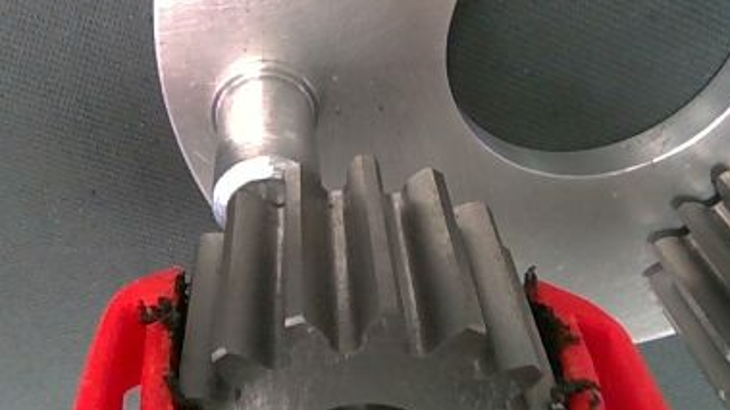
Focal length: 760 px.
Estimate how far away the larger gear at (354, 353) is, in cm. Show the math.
True span: about 3.6 cm
Endpoints: (179, 374), (535, 332)
Span in the image = sqrt((535 - 179)^2 + (374 - 332)^2) = 358 px
Distance = focal length * true span / span in the image = 760 * 3.6 / 358 = 7.6 cm
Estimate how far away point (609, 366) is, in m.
0.08
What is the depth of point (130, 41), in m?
0.12
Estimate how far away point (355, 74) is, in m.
0.12
